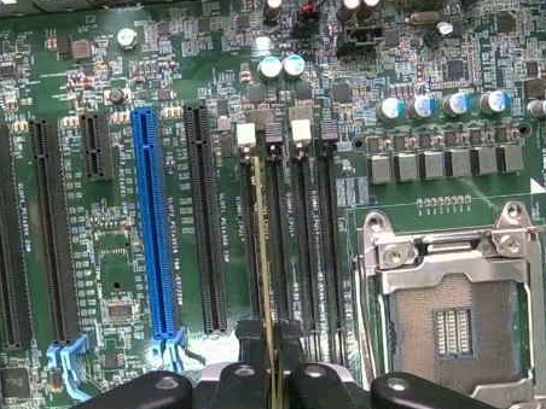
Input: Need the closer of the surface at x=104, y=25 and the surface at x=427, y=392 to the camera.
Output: The surface at x=427, y=392.
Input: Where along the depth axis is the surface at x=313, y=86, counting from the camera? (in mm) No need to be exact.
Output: Approximately 190 millimeters.
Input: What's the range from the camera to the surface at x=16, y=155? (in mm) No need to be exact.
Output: Approximately 186 millimeters.
